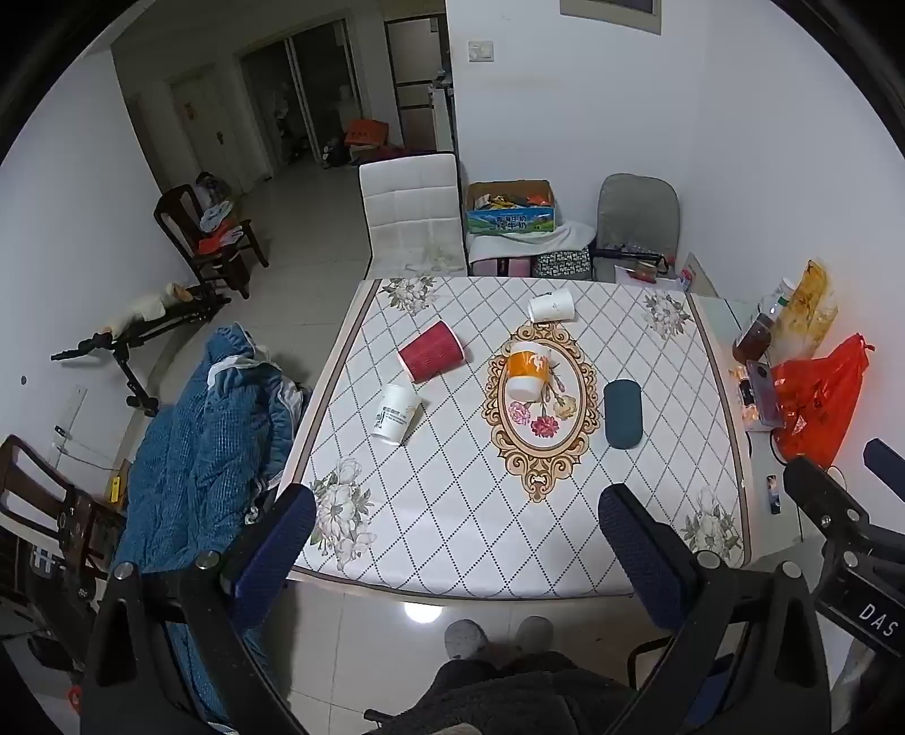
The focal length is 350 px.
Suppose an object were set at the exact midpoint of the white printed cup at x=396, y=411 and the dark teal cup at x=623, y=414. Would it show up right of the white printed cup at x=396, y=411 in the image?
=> yes
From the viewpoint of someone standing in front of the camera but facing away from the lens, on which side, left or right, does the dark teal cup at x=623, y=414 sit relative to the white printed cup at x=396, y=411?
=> right
